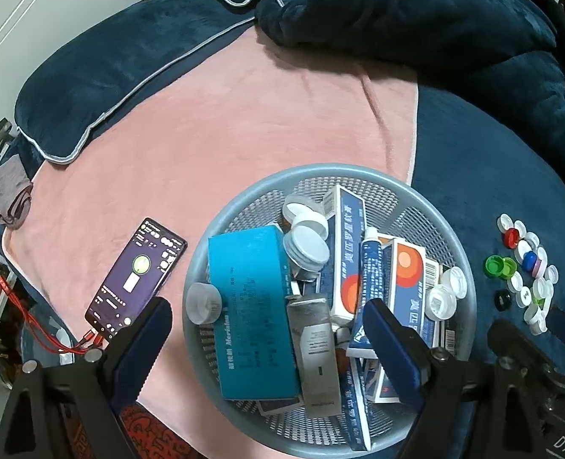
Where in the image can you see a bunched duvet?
[419, 11]

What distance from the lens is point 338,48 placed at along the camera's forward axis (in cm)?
40.0

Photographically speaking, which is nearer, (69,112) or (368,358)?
(368,358)

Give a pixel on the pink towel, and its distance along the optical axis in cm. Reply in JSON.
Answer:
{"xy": [207, 125], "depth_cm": 36.5}

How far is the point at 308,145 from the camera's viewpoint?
352mm

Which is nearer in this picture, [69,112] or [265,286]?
[265,286]

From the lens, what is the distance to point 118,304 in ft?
0.81

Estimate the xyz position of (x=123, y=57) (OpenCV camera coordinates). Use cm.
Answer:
(-31.7, -35.1, 37.2)

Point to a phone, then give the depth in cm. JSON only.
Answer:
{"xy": [137, 278], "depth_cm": 26.2}

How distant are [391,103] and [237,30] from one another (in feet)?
1.37

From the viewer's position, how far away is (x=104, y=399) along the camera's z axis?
4.6 centimetres

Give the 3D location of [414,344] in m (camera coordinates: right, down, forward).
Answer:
(0.046, 0.040, 0.076)

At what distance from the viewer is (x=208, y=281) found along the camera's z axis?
19.2 centimetres

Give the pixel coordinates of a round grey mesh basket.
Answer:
(406, 206)

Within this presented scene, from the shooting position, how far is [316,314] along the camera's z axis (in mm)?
155

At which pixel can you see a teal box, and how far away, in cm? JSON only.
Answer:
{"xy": [251, 308], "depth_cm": 17.1}

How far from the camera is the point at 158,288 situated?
0.860ft

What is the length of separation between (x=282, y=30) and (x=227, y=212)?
37.1cm

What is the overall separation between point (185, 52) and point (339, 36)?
31.7 centimetres

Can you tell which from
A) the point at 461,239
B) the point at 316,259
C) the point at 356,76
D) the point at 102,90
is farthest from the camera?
the point at 356,76

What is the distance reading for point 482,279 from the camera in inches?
10.41

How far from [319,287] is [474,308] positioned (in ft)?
0.49
